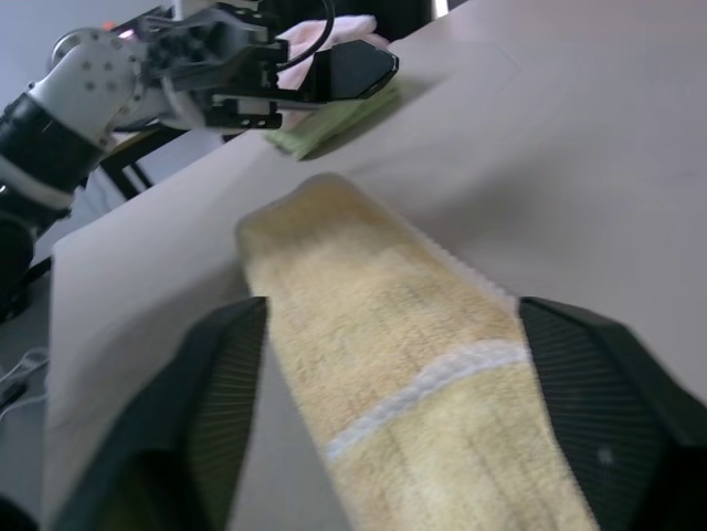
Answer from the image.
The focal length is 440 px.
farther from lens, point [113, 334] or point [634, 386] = point [113, 334]
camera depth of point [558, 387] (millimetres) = 86
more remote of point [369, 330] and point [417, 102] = point [417, 102]
